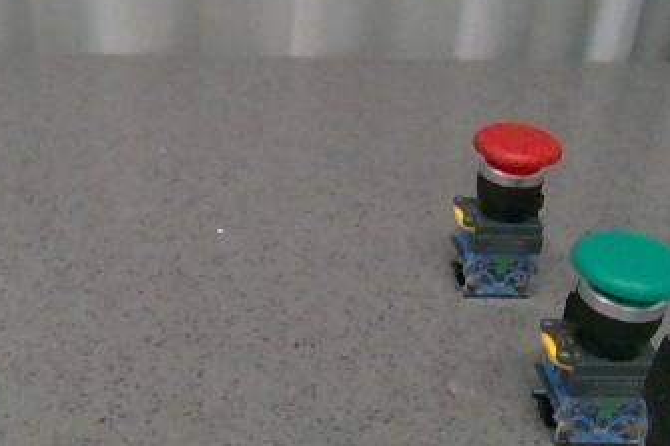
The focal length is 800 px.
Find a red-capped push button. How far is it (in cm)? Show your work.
Pixel: (513, 146)
Endpoints: (475, 149), (561, 149)
Size in the image = 561 - 475 = 86 px
Physical size: about 3.6 cm
Depth = focal length * physical size / size in the image = 800 * 3.6 / 86 = 33.5 cm
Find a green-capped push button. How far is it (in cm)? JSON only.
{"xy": [633, 265], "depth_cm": 26.0}
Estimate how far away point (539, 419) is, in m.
0.303
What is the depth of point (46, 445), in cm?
29.0
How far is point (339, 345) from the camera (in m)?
0.340
